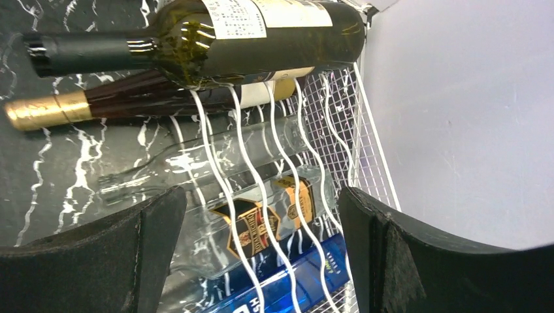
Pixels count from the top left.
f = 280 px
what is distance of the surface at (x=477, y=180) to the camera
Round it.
38 centimeters

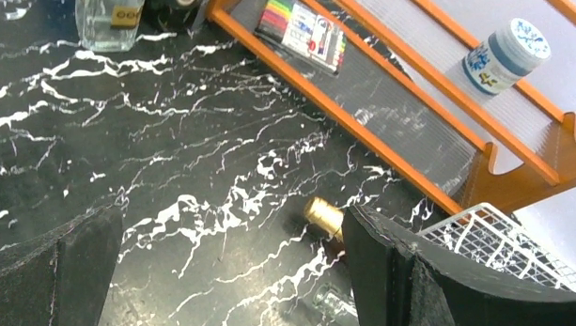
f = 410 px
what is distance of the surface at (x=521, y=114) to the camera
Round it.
56 centimeters

